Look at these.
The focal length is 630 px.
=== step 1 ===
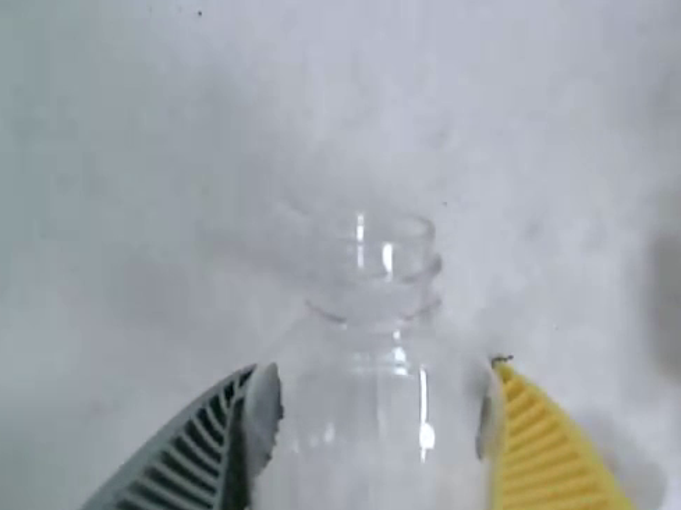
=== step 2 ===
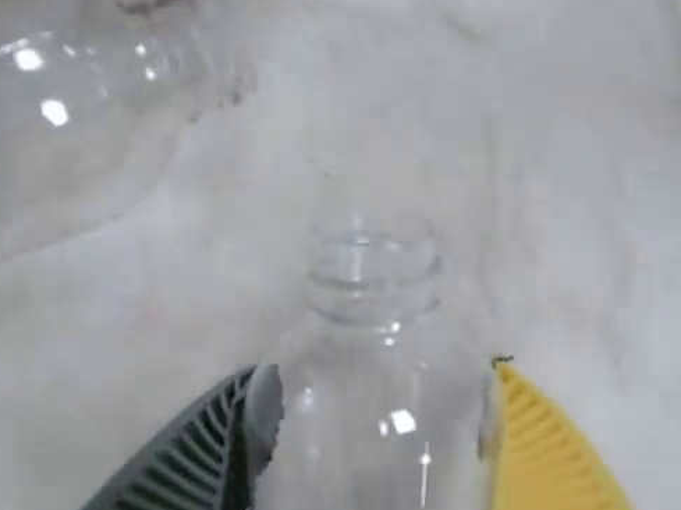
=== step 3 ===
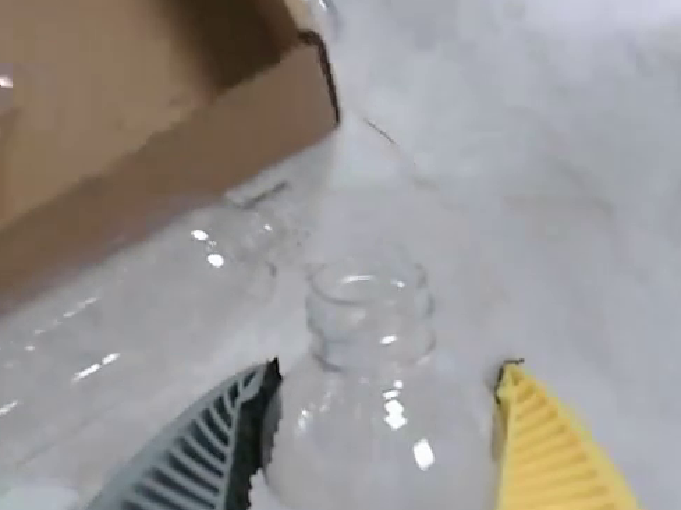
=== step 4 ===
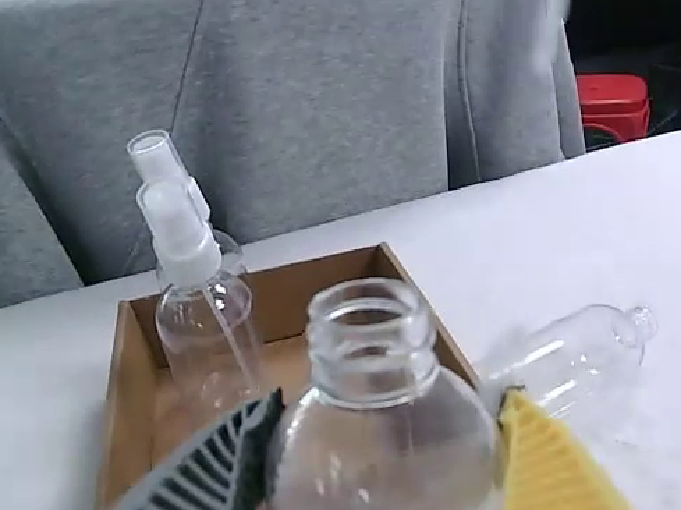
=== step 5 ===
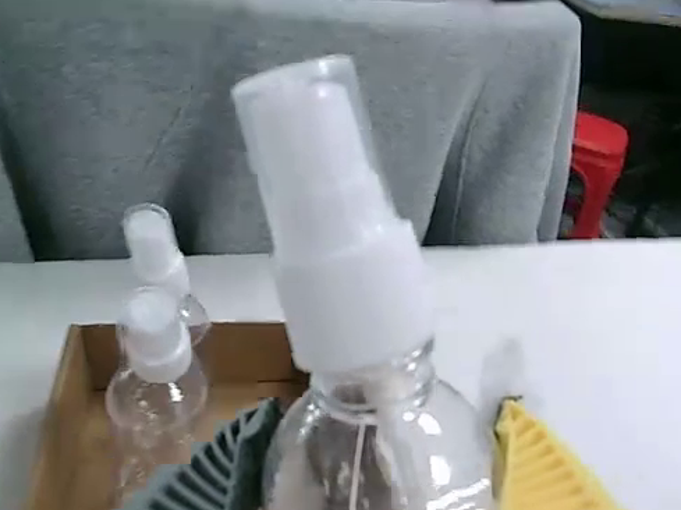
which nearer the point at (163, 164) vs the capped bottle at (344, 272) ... the capped bottle at (344, 272)
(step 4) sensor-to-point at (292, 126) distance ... 19.0 in
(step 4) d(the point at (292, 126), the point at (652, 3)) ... 65.8 in
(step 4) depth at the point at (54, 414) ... 15.2 in
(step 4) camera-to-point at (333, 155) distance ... 19.9 in
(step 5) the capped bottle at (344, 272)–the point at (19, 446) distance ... 12.5 in
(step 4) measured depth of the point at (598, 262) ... 16.9 in
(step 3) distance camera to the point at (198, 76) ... 8.7 in
